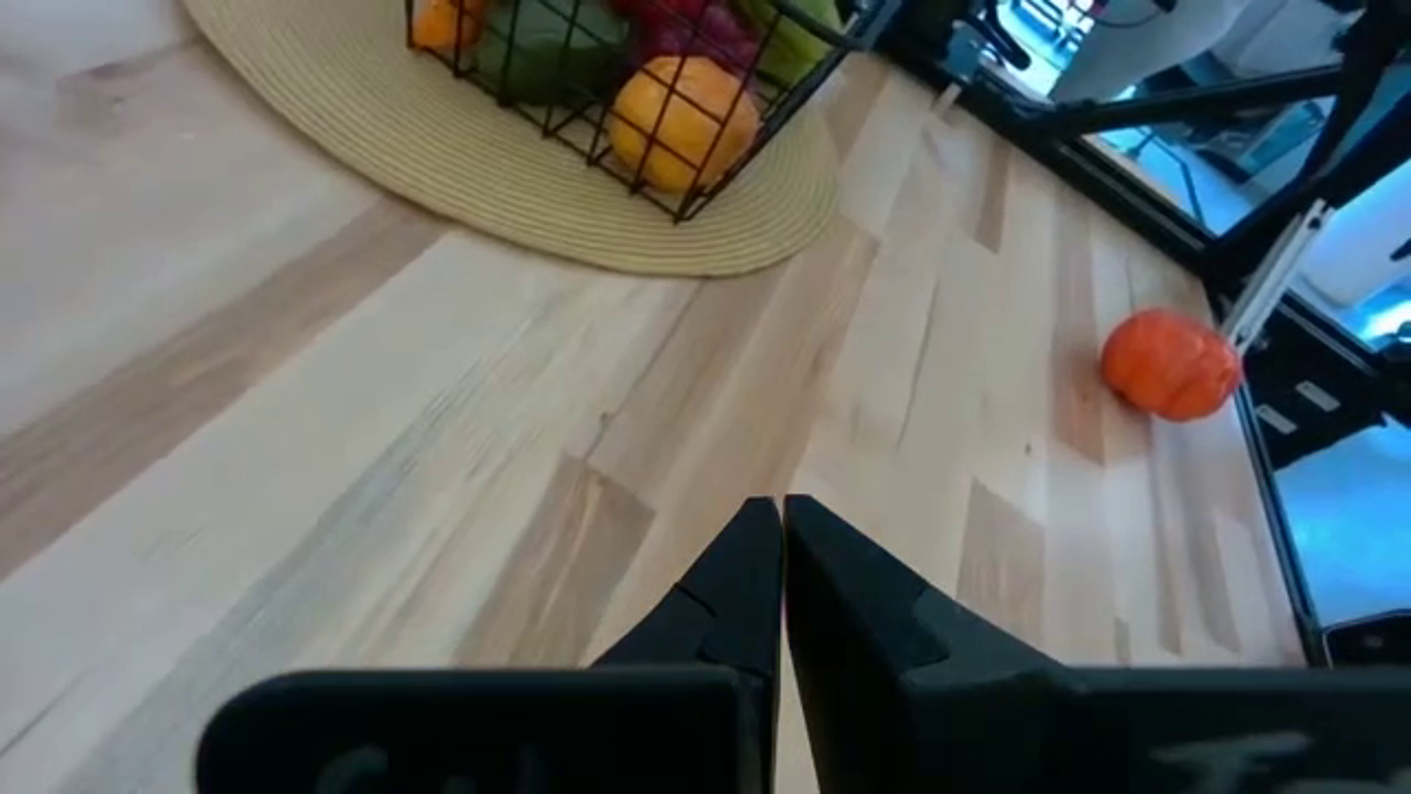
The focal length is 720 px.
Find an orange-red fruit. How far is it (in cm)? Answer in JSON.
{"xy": [1173, 371], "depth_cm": 43.9}
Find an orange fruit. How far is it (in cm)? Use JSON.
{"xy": [697, 100], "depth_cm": 33.5}
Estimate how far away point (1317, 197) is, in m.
0.604
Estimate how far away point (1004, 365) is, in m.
0.433
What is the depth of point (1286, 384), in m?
0.698
